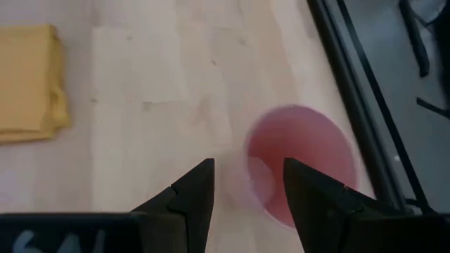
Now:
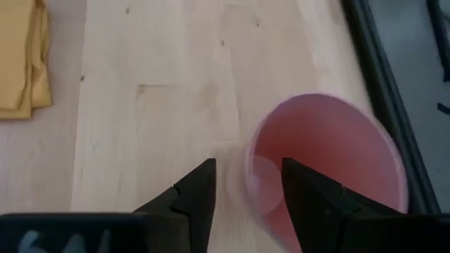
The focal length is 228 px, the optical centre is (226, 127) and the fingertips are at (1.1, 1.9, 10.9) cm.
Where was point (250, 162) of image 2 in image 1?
[245, 163]
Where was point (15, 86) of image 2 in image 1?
[38, 111]
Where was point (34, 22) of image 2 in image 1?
[51, 55]
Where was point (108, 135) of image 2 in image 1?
[120, 147]
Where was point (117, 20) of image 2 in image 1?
[120, 46]
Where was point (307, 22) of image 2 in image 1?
[286, 38]
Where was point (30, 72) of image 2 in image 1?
[49, 99]
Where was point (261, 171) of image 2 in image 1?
[255, 171]
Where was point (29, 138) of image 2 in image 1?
[53, 153]
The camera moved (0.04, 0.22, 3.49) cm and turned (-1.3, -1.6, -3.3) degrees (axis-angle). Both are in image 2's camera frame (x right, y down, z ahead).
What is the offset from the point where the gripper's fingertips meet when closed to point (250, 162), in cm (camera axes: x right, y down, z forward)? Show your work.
In image 1: (245, 163)
Lens distortion: small
Without the rotation = (245, 163) rotated by (1.3, 1.6, 3.3) degrees = (249, 159)
Disparity in y = 159 − 162 = -3 px, too small to triangulate
Depth by eye ≈ 12.1 cm
Right of the camera = (x − centre x) × depth ÷ focal length = (250 − 226) × 12.1 ÷ 228 = 1.3 cm
Down from the camera = (y − centre y) × depth ÷ focal length = (162 − 127) × 12.1 ÷ 228 = 1.9 cm
Offset = (right, down, depth) − fingertips = (1.3, 1.9, 12.1) − (1.1, 1.9, 10.9) = (0.2, 0.0, 1.2) cm
Between the fingers? maybe
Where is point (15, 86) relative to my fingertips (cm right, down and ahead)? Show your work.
In image 1: (38, 111)
Lens distortion: small
Without the rotation = (38, 111) rotated by (1.3, 1.6, 3.3) degrees = (49, 96)
Disparity in x = 49 − 15 = 34 px
Pixels from centre = 49 − 226 = -177 px
Depth = (focal length × move right − pixels from centre × move ahead) ÷ disparity = (228 × 0.04 − (-177) × 3.49) ÷ 34 = (9.12 − (-617.73)) ÷ 34 = 626.85 ÷ 34 = 18.4 cm
Right of the camera ≈ -17.2 cm
Down from the camera ≈ -3.4 cm
Offset = (right, down, depth) − fingertips = (-17.2, -3.4, 18.4) − (1.1, 1.9, 10.9) = (-18.3, -5.3, 7.5) cm
Between the fingers? no
